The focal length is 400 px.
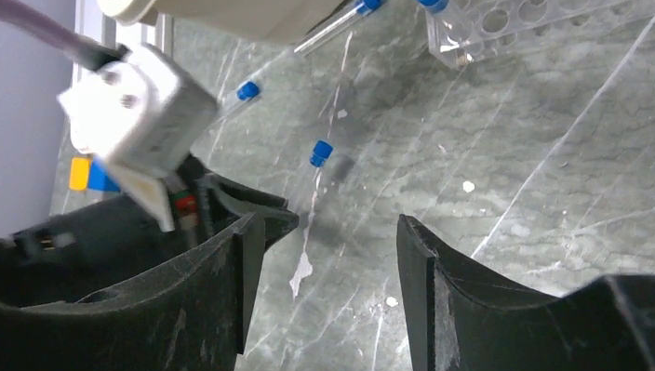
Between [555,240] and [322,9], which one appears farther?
[322,9]

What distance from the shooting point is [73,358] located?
0.173ft

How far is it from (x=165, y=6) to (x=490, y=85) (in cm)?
19.7

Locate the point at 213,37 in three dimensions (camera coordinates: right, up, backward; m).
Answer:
(-0.115, 0.150, -0.409)

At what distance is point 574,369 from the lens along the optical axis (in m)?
0.041

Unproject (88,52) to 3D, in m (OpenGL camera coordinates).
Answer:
(-0.097, 0.054, -0.165)

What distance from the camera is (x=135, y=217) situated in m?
0.208

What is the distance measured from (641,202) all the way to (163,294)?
222 mm

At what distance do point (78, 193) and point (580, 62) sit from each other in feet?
2.009

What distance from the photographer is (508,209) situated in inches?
9.17

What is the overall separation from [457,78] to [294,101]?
0.140 m

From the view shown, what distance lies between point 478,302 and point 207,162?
0.373m

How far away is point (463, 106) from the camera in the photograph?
0.825ft

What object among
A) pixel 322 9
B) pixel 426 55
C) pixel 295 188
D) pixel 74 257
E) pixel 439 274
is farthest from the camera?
pixel 295 188

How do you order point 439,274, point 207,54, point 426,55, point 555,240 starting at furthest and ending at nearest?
point 207,54
point 426,55
point 555,240
point 439,274

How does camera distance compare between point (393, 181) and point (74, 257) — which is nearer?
point (74, 257)

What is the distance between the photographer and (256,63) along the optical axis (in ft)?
1.211

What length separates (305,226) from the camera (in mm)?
326

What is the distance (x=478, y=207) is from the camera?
24.4cm

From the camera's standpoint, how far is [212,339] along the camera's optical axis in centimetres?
9.6

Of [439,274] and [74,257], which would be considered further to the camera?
[74,257]

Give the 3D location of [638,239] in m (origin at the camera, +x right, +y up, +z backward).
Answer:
(0.156, -0.027, -0.195)

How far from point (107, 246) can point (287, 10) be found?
7.54 inches
